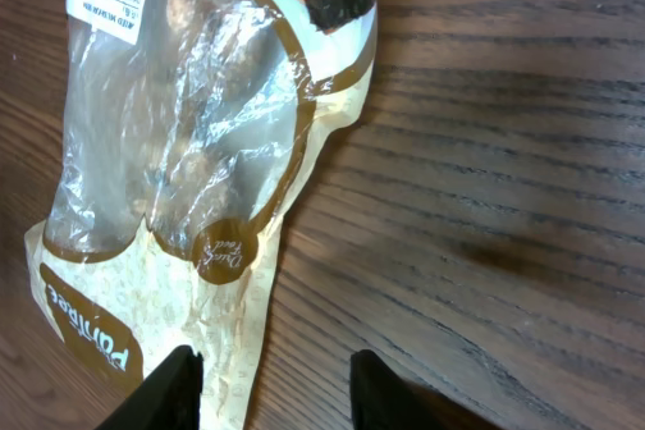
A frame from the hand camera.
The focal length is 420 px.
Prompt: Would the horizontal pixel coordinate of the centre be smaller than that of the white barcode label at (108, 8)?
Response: no

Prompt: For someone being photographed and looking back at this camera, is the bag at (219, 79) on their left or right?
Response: right

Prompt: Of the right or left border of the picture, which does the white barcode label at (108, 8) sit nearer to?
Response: left

